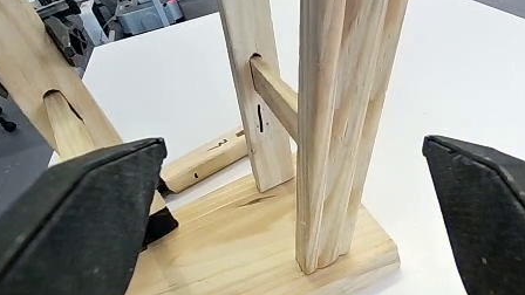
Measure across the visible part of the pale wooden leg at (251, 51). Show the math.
Real size ~ 3.2 cm
Edges: (229, 55), (274, 48)
Size in pixels = sqrt((274 - 229)**2 + (55 - 48)**2) = 46 px
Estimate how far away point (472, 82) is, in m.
0.436
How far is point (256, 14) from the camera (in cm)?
23.1
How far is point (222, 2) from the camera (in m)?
0.218
